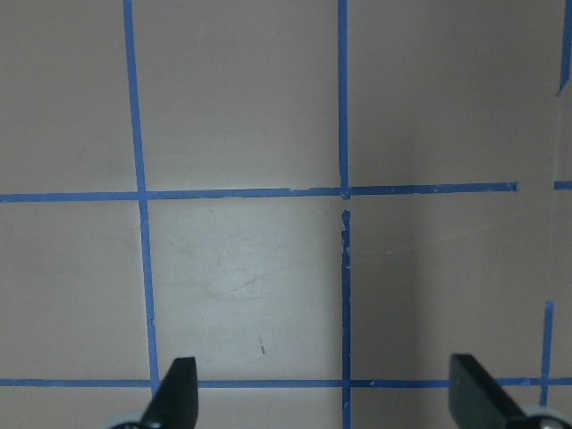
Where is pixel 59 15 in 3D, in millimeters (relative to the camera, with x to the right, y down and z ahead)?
(-258, -226, 465)

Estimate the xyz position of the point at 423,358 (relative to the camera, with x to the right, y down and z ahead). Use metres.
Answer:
(0.164, 0.173, 0.504)

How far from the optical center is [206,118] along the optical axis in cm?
47.5

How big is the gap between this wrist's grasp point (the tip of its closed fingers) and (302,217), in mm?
330

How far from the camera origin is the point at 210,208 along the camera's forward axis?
48.9cm

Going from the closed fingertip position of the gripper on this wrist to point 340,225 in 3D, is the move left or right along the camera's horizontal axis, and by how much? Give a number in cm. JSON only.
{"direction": "right", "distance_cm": 4.8}

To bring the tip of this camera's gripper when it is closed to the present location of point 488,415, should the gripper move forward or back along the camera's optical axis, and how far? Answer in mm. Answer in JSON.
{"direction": "back", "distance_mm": 45}

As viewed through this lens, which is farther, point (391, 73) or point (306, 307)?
point (306, 307)

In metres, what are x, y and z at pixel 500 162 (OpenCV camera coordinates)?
(0.239, -0.061, 0.467)

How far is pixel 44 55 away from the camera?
47.2 centimetres

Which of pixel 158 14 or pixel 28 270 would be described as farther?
pixel 28 270

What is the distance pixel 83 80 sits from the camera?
0.474 m

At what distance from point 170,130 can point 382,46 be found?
25.6cm

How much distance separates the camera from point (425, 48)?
45.4cm

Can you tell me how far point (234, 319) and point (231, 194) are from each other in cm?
15.3

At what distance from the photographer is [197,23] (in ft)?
1.510

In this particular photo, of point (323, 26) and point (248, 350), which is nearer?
point (323, 26)

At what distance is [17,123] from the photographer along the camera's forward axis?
1.590 ft

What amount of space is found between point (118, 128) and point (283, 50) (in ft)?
0.687

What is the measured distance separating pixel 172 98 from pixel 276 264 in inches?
8.94

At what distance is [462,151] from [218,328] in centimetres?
35.5

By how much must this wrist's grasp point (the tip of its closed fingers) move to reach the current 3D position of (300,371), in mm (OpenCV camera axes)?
(3, 134, 352)

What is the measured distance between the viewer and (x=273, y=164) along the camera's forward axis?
18.84 inches

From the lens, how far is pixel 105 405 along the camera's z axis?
0.530 metres

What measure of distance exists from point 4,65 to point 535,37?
598mm
